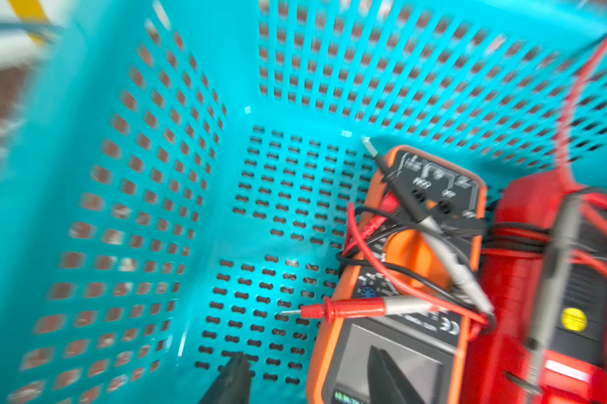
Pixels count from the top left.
To center the gripper's aim on the teal basket near x=157, y=227, which vertical direction in the camera picture?
Up.

the depth at the orange multimeter near x=423, y=339?
14.6 centimeters.

What's the sideways correction so the jaws line up with the orange multimeter near x=423, y=339?
Right by 6.5 centimeters.

Looking down the gripper's axis, how far ahead of the tips is the teal basket near x=157, y=227?
5.8 centimeters.

gripper to the teal basket near x=157, y=227: go left or go right?
Left.

